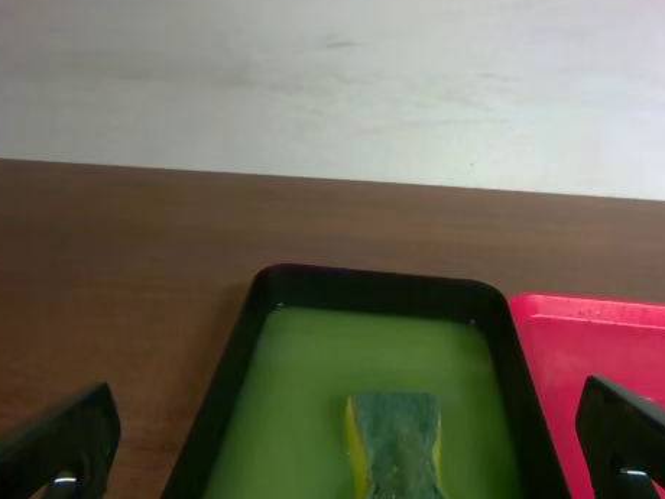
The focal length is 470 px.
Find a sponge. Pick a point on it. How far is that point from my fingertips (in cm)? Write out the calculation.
Where the fingertips would meet: pixel (347, 406), depth ≈ 9.5 cm
Sponge: pixel (393, 418), depth ≈ 26.0 cm
Forward = object depth − fingertip depth = 26.0 − 9.5 = 16.5 cm
Right of the fingertips ≈ 2.4 cm
Down from the fingertips ≈ 6.5 cm
Distance = √(forward² + right² + down²) = √(16.5² + 2.4² + 6.5²) = 17.9 cm
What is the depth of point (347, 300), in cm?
37.4
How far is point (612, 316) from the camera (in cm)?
38.8
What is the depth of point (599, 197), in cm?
62.1
